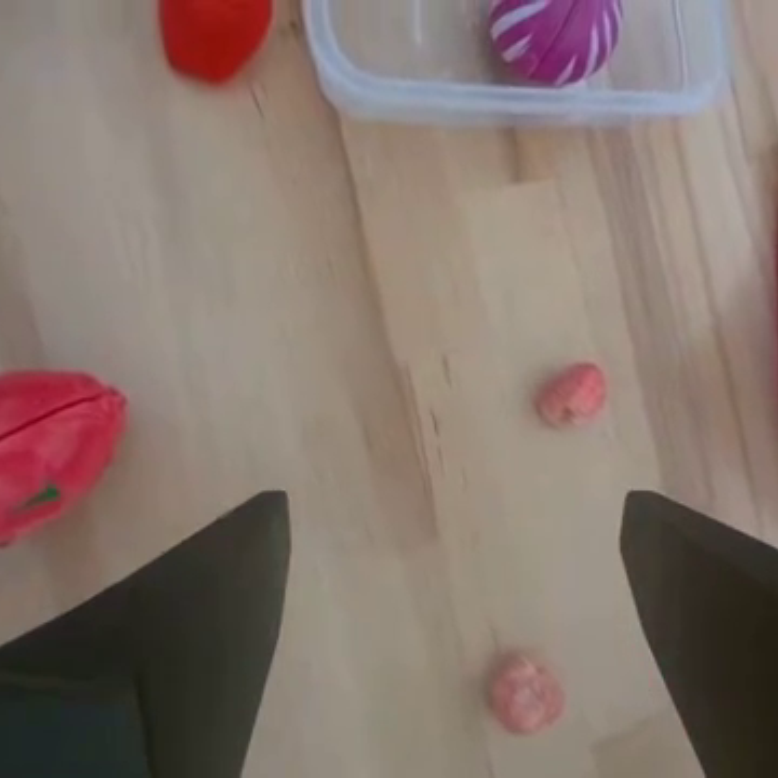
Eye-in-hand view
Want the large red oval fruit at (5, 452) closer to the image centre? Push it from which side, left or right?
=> left
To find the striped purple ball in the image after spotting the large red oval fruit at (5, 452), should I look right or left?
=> right
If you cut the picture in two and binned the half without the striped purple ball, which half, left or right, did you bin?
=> left
